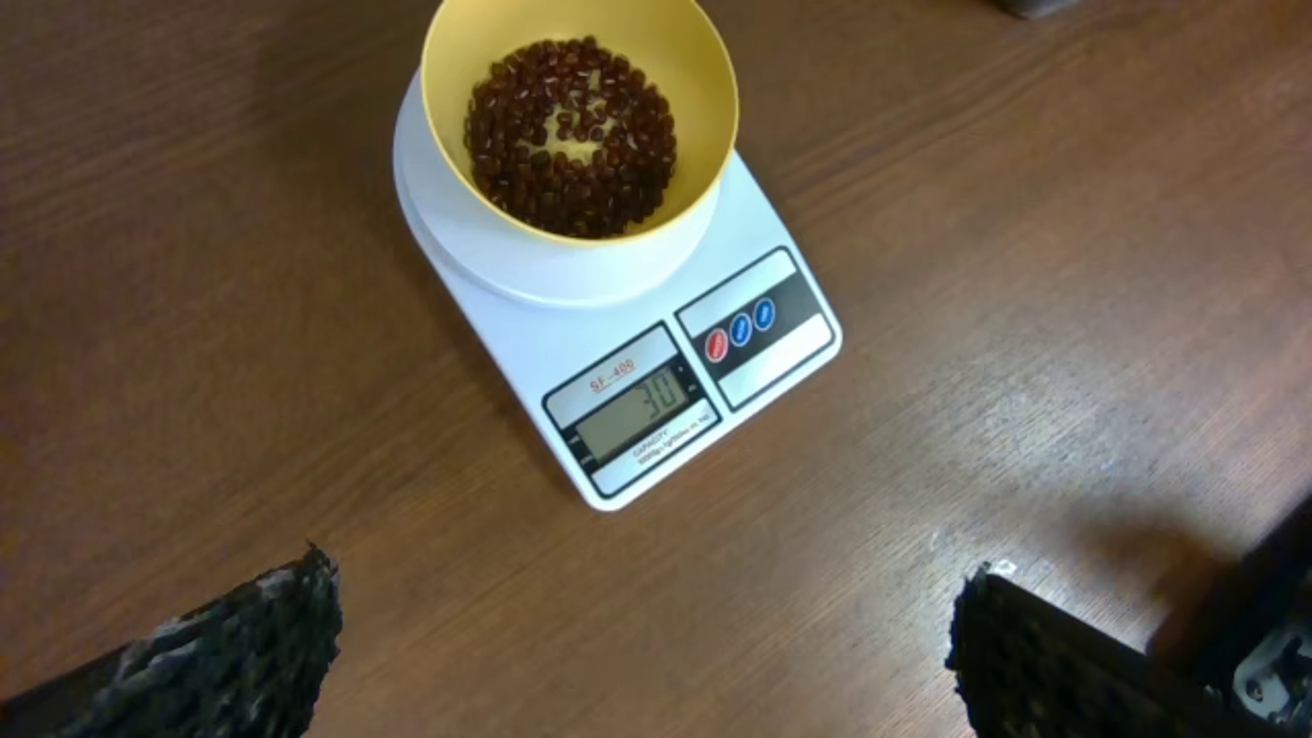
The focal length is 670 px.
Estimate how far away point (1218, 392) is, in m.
0.404
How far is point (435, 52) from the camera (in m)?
0.240
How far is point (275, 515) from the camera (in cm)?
28.7
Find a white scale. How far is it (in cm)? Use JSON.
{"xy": [652, 335], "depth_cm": 30.9}
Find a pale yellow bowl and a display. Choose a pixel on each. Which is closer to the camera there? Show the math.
Pale yellow bowl: pixel (458, 60), depth: about 25.8 cm
Display: pixel (652, 398), depth: about 31.1 cm
Compare the depths: 25.8 < 31.1
Closer to the camera: pale yellow bowl
